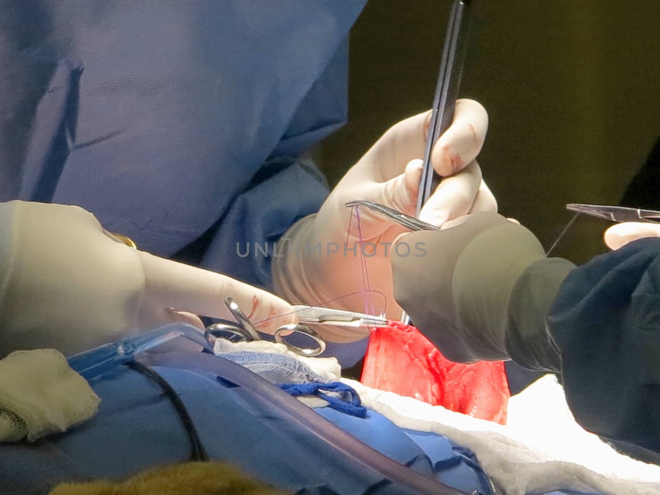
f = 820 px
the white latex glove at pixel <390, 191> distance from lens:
50.0cm
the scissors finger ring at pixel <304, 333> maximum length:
3.1cm
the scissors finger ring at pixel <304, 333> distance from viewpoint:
49.0cm
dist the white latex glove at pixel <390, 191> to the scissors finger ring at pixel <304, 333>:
10.1cm
